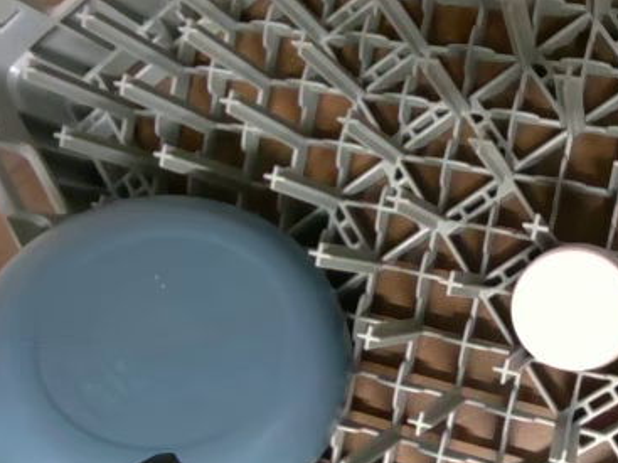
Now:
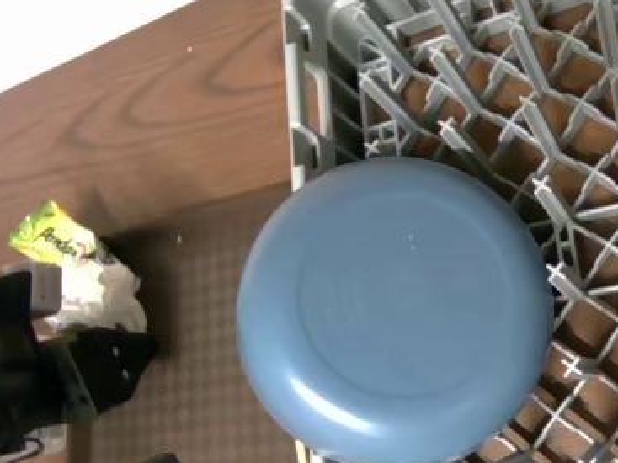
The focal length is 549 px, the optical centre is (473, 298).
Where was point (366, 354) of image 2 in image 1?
[161, 412]
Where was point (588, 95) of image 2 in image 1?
[306, 73]
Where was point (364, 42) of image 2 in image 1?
[69, 100]
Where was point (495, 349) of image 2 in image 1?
[292, 351]
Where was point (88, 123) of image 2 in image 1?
out of view
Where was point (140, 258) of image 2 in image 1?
out of view
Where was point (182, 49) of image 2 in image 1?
out of view
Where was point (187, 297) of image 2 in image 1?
out of view
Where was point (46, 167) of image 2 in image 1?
out of view
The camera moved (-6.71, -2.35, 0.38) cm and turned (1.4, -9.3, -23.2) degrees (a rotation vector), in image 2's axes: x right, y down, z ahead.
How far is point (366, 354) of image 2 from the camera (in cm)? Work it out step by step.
Same point in image 1: (161, 412)
Lens distortion: small
Without the rotation = (161, 412) rotated by (-1.4, 9.3, 23.2) degrees = (247, 311)
Disparity in x = 247 - 366 = -119 px
Pixels from centre = 247 - 473 = -226 px
Depth = (focal length · move right - pixels from centre · move ahead) / disparity = (549 · (-6.71) - (-226) · 0.38) / (-119) = (-3683.79 - (-85.88)) / (-119) = -3597.91 / (-119) = 30.2 cm
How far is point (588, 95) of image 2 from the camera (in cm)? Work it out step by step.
Same point in image 1: (306, 73)
Lens distortion: small
Without the rotation = (306, 73) rotated by (-1.4, 9.3, 23.2) degrees = (493, 64)
Disparity in x = 493 - 588 = -95 px
Pixels from centre = 493 - 473 = 20 px
Depth = (focal length · move right - pixels from centre · move ahead) / disparity = (549 · (-6.71) - 20 · 0.38) / (-95) = (-3683.79 - 7.6) / (-95) = -3691.39 / (-95) = 38.9 cm
